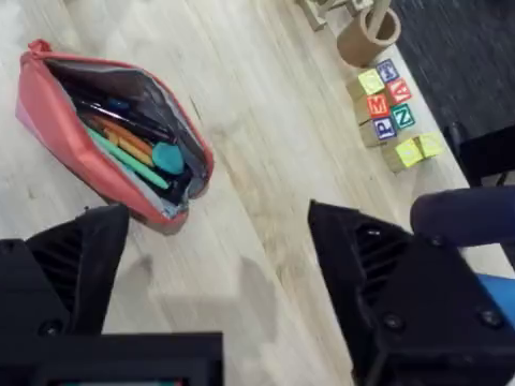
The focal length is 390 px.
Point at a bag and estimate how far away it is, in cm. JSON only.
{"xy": [46, 105], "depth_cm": 36.9}
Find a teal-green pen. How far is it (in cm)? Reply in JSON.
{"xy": [101, 140], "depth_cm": 41.1}
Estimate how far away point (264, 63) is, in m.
0.51
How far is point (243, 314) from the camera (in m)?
0.45
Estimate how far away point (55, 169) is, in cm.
43.6
